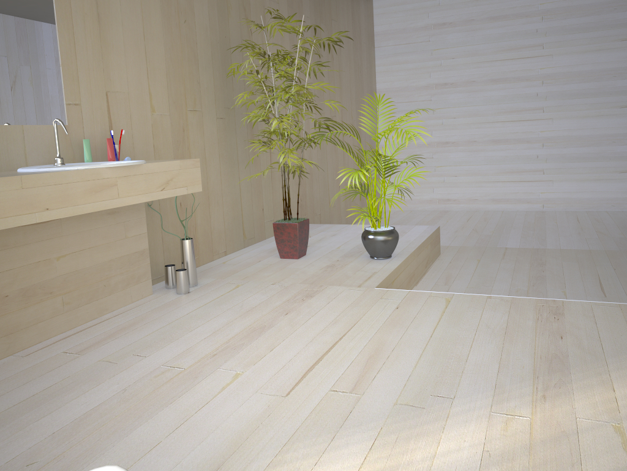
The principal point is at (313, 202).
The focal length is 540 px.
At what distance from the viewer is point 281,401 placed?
70.0 inches

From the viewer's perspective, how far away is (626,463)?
1359mm

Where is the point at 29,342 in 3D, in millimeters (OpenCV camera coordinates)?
(-1254, 616, 2395)

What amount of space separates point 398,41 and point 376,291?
546cm

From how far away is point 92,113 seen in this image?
2.91m

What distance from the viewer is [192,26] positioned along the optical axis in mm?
3739

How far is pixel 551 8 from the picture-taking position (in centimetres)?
682

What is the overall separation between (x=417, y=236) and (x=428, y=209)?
3.39 meters

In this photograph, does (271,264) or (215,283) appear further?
(271,264)

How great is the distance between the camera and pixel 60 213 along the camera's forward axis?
207 cm

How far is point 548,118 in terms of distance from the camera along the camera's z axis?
7001mm

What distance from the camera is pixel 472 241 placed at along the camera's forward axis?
5.41m

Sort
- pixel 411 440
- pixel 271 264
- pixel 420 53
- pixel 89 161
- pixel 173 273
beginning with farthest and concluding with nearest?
pixel 420 53 > pixel 271 264 > pixel 173 273 > pixel 89 161 > pixel 411 440

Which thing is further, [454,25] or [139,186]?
[454,25]

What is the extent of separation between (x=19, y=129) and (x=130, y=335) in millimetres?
1081

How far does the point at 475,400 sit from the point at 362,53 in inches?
241

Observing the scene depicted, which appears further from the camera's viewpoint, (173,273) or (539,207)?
(539,207)

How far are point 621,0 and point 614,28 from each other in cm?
33

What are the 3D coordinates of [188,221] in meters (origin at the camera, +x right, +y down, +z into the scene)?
(-0.85, 0.13, 3.69)

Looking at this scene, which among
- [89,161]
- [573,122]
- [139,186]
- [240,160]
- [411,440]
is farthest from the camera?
[573,122]

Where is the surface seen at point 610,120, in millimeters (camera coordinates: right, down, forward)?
(3685, -1022, 6732)

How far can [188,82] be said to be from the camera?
369 cm

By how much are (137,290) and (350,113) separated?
14.2ft
